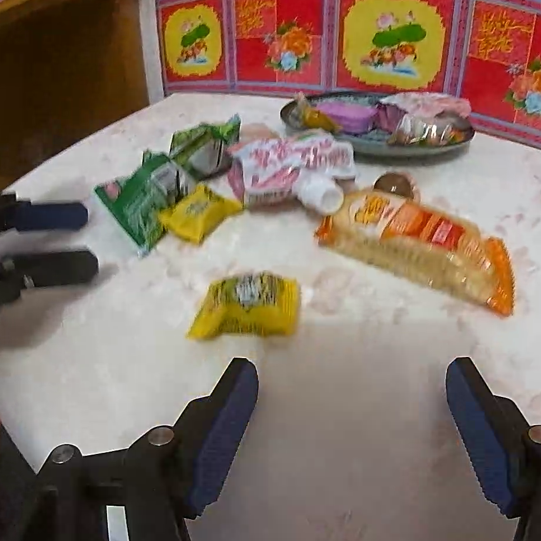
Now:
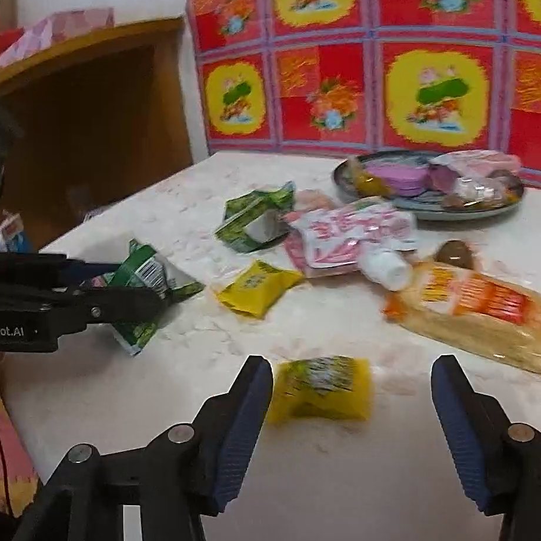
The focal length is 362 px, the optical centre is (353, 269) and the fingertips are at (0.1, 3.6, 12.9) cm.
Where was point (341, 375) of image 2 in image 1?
[268, 290]
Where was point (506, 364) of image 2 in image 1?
[436, 291]
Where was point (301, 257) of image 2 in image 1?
[241, 186]
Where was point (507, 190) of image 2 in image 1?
[453, 129]
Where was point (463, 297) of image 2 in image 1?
[394, 221]
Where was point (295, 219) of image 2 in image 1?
[238, 149]
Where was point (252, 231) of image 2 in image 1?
[196, 162]
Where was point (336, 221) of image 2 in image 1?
[275, 149]
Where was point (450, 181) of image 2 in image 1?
[397, 120]
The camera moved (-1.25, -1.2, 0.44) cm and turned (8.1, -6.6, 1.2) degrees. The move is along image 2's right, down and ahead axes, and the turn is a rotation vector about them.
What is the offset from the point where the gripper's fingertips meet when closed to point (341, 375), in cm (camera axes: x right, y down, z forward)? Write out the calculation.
Match in image 1: (268, 290)
Lens distortion: too large to triangulate
Depth: about 13.4 cm
Right of the camera = (x - centre x) * depth / focal length = (341 - 353) * 13.4 / 362 = -0.4 cm
Down from the camera = (y - centre y) * depth / focal length = (375 - 269) * 13.4 / 362 = 3.9 cm
From the fingertips = (right, down, depth) - fingertips = (-0.4, 3.9, 13.4) - (0.1, 3.6, 12.9) = (-0.5, 0.3, 0.5) cm
Would the fingertips close on that exact spot? yes
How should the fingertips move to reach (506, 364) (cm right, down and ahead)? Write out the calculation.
Match in image 1: (436, 291)
Lens distortion: too large to triangulate
Depth: about 15.2 cm
Right of the camera: about 7.1 cm
Down from the camera: about 4.4 cm
From the fingertips = (right, down, depth) - fingertips = (7.1, 4.4, 15.2) - (0.1, 3.6, 12.9) = (7.0, 0.8, 2.3) cm
Would the fingertips close on that exact spot? no
